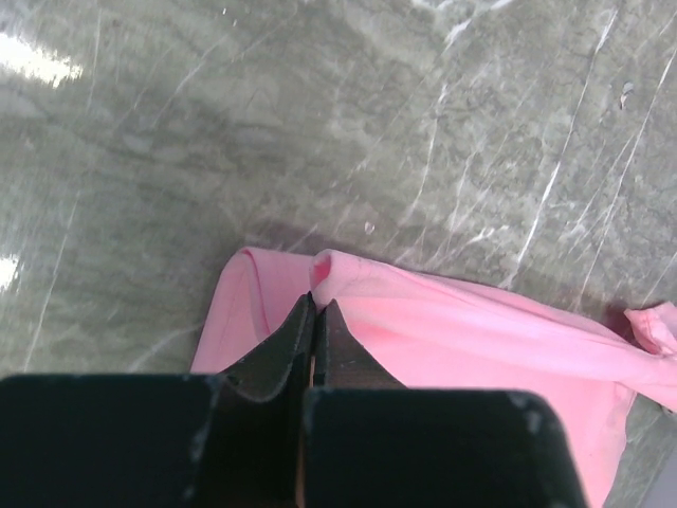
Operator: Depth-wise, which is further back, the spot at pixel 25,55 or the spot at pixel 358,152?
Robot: The spot at pixel 358,152.
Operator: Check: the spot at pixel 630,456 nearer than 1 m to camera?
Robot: Yes.
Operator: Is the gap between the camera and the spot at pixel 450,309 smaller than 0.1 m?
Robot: No.
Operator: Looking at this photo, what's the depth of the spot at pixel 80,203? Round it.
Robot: Roughly 0.16 m.
